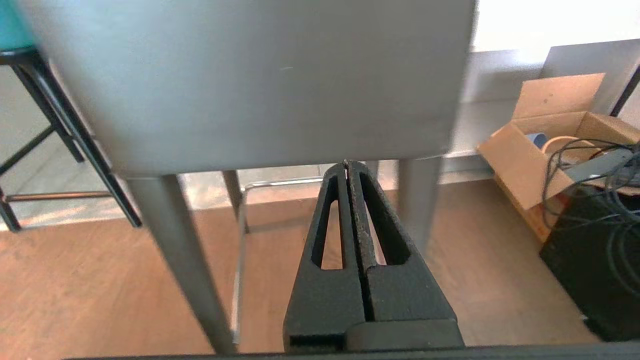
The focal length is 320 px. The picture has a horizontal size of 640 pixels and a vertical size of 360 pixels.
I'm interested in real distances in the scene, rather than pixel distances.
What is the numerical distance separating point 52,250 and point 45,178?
422 mm

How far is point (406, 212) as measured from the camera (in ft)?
1.384

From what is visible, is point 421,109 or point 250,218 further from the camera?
point 250,218

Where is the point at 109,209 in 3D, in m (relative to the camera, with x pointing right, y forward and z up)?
(-0.720, 1.075, -0.098)

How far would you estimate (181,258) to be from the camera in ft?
1.436

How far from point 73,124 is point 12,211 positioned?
1.831ft

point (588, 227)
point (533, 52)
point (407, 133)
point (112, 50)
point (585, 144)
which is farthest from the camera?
point (533, 52)

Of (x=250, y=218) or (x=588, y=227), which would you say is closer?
(x=588, y=227)

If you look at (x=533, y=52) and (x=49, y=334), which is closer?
(x=49, y=334)

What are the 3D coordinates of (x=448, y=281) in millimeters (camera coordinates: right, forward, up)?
(319, 815, -257)

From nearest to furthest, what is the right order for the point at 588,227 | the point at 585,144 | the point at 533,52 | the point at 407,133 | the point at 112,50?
the point at 112,50
the point at 407,133
the point at 588,227
the point at 585,144
the point at 533,52

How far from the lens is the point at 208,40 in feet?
0.867

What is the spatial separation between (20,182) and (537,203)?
1.690m

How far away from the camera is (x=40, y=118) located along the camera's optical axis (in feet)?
4.201

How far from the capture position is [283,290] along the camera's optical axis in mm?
827

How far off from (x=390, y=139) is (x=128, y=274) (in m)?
0.866

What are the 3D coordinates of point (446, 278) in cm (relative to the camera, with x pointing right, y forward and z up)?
(31.8, 82.2, -25.0)

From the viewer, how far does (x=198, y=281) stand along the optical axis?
473mm

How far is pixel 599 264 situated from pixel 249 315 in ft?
2.571

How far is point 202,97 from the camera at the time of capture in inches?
11.61

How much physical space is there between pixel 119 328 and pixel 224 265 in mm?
279

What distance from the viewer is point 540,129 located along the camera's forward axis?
40.19 inches

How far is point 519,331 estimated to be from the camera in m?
0.717
